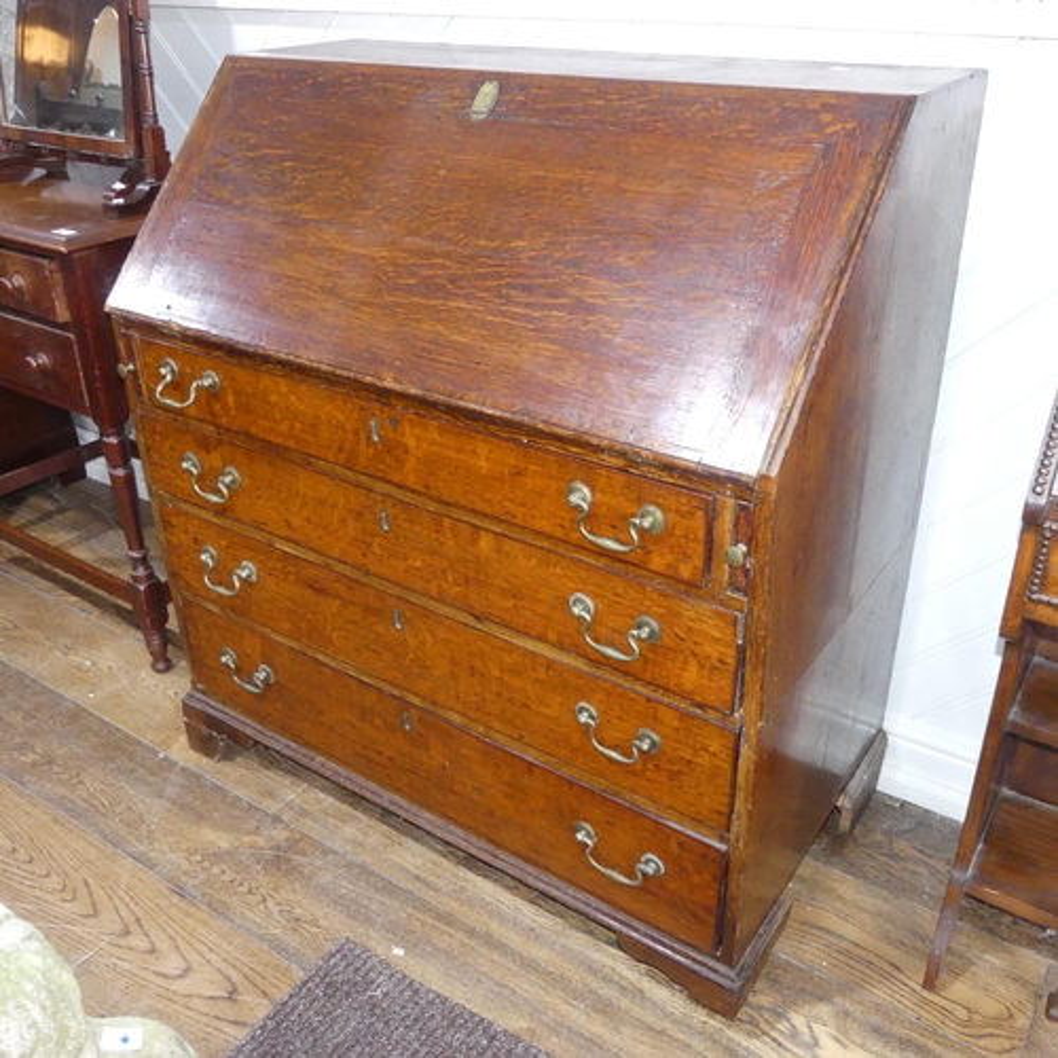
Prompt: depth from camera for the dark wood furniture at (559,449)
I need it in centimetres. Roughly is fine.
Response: Approx. 179cm.

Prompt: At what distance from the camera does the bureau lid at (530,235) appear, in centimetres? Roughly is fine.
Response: Approx. 186cm.

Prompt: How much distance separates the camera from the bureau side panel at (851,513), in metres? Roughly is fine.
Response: Approx. 1.93m.

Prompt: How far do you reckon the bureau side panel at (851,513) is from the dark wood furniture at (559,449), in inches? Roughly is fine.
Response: Approx. 15in.

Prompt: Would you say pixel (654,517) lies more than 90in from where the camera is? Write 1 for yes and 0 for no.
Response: 0

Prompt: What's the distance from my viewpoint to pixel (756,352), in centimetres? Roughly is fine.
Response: Approx. 170cm.

